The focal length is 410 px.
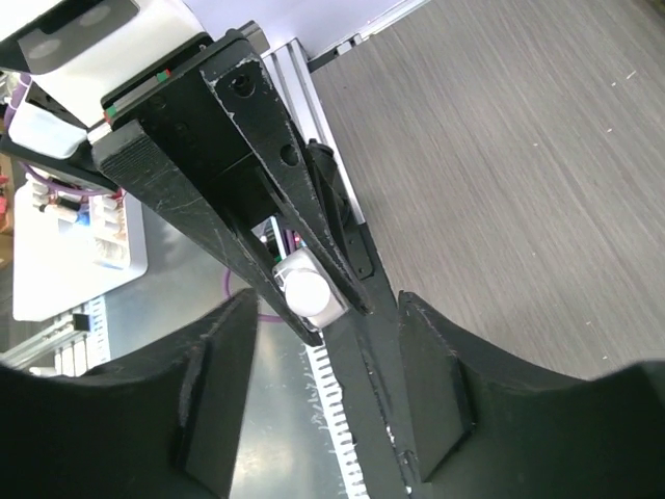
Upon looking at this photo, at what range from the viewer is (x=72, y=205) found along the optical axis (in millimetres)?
681

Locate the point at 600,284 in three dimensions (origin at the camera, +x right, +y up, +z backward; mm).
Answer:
(266, -35, -404)

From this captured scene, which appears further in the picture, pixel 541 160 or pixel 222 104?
pixel 541 160

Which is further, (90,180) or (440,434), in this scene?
(90,180)

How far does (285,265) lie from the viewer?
17.9 centimetres

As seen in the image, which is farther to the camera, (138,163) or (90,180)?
(90,180)

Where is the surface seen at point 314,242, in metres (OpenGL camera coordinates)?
(-0.009, 0.003, -0.177)

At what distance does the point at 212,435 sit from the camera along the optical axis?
3.54 inches

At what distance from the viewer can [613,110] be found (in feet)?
1.430

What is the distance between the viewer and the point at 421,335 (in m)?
0.108

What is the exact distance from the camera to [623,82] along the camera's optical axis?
43.8 cm

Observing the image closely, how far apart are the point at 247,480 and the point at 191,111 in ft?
1.600

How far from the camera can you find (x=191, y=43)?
0.503ft

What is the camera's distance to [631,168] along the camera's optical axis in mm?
416

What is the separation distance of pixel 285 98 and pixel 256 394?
43.0 centimetres

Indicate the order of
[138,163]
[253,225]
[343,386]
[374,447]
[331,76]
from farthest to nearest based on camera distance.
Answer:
1. [331,76]
2. [343,386]
3. [374,447]
4. [253,225]
5. [138,163]

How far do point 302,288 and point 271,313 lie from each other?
387 mm

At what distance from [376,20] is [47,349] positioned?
0.763 meters

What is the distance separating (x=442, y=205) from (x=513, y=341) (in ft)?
0.566

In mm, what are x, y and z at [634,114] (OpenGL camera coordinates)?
(318, 142, -427)

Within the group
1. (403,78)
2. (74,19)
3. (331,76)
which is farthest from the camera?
(331,76)

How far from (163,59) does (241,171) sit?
0.058 m

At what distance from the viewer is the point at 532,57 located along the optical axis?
0.485m
